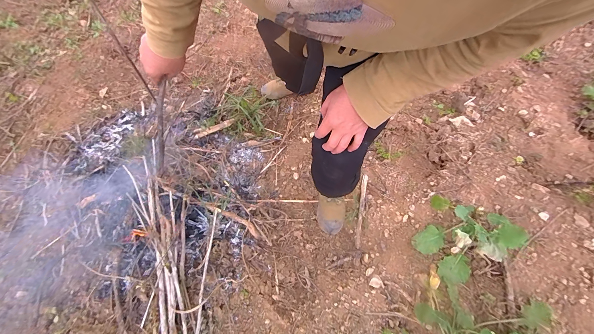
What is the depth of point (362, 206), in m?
0.831
